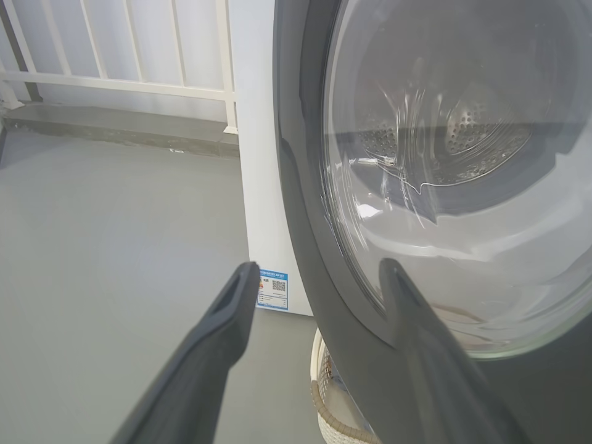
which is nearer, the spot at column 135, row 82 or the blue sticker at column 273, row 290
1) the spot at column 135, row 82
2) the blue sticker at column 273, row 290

2) the blue sticker at column 273, row 290

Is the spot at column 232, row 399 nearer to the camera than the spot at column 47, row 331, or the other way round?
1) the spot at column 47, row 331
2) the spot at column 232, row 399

2) the spot at column 232, row 399

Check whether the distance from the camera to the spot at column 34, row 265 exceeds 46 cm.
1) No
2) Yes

2) Yes

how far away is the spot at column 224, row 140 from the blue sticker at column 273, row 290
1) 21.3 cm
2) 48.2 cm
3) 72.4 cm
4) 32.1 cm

3) 72.4 cm

